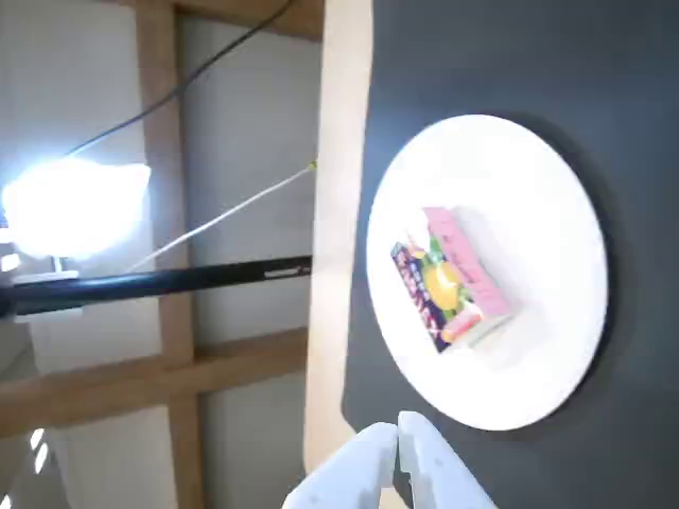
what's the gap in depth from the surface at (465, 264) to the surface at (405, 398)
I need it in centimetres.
9.6 centimetres

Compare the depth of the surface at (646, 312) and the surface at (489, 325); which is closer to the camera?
the surface at (646, 312)

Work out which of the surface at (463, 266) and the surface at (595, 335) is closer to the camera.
the surface at (595, 335)

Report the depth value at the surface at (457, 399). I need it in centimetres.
24.0 centimetres

